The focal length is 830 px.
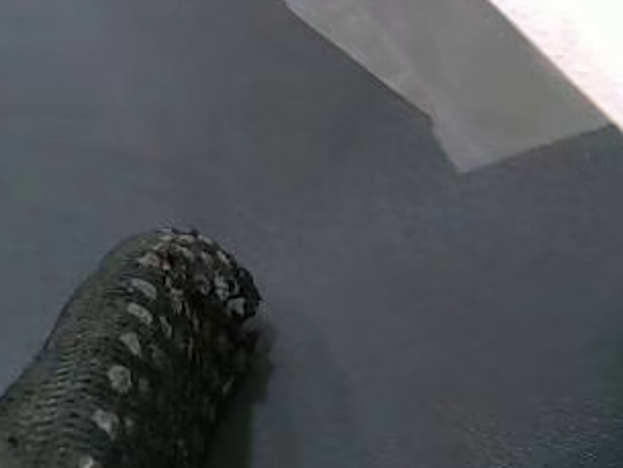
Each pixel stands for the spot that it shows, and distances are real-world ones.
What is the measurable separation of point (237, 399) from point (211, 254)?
0.063 ft

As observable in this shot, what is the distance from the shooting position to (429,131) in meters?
0.136

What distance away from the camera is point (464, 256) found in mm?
117

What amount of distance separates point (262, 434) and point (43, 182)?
0.059 metres

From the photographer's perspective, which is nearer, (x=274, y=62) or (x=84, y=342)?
(x=84, y=342)

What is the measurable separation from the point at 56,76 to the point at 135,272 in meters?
0.082

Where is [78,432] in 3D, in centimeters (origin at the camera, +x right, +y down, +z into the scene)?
(-1.7, 1.5, 6.3)

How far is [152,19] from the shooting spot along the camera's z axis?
16.6 centimetres

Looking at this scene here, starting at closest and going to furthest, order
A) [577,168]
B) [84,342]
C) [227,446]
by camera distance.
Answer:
1. [84,342]
2. [227,446]
3. [577,168]

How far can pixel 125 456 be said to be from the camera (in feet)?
0.219

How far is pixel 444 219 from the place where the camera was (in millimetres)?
123

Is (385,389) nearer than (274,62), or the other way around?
(385,389)

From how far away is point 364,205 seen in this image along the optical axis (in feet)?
0.412

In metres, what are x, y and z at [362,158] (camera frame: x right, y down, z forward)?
(0.008, -0.012, 0.133)

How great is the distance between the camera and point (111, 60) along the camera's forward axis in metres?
0.156

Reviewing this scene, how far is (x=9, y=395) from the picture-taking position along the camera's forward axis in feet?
0.220

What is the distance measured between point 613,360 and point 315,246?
1.74 inches

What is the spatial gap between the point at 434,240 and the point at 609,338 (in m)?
0.029

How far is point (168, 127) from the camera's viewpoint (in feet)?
0.466

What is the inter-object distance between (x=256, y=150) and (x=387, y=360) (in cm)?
4.8

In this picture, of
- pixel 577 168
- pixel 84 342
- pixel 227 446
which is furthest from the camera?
pixel 577 168

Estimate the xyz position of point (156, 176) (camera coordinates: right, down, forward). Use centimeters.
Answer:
(-2.4, -0.9, 13.3)
